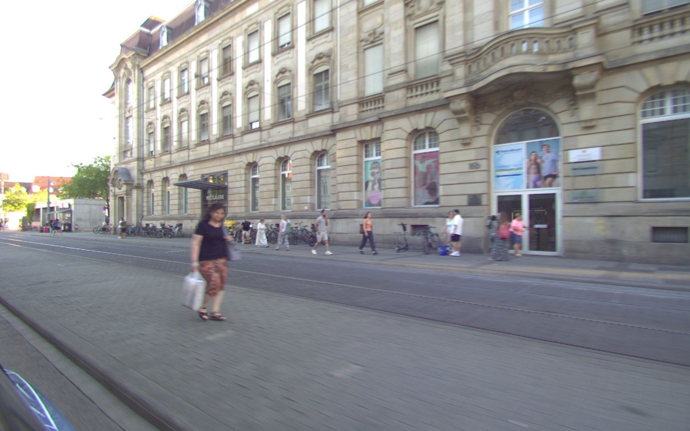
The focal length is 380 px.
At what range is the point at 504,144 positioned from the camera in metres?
15.3

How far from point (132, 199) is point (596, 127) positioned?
4003cm

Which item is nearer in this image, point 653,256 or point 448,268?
point 448,268

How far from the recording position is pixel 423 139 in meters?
17.7

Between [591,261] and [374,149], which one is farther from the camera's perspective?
[374,149]

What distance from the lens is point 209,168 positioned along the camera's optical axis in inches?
1197

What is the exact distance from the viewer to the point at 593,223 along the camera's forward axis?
12.7m

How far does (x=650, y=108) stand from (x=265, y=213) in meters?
20.6

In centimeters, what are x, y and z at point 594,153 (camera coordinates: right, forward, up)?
(845, 1294, 204)

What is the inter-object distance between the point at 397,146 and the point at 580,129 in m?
7.40

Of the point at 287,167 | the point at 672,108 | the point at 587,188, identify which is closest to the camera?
the point at 587,188

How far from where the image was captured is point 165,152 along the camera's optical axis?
119 ft

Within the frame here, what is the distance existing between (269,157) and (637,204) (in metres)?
20.0

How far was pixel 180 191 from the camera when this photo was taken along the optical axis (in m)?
34.0

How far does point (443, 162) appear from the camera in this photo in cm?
1648

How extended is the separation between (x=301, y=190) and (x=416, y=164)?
830cm

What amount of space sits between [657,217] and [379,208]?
11.0 metres

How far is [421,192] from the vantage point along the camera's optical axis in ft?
58.1

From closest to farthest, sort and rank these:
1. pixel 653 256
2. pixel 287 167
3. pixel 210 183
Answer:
1. pixel 653 256
2. pixel 287 167
3. pixel 210 183

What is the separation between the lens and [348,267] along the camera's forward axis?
11.6 metres

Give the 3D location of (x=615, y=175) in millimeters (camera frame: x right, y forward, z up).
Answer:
(8917, 12586, 1292)

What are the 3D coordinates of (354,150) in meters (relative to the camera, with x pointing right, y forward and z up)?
(0.50, 20.00, 3.33)

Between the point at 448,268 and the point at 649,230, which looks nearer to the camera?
the point at 448,268
